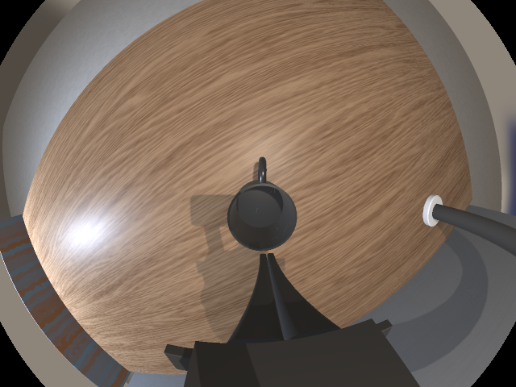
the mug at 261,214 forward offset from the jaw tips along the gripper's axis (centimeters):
17
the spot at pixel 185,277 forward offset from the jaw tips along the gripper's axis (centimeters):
17
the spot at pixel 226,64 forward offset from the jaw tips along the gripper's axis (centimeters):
19
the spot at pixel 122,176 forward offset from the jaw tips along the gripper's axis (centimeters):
18
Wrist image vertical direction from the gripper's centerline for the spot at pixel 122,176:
up
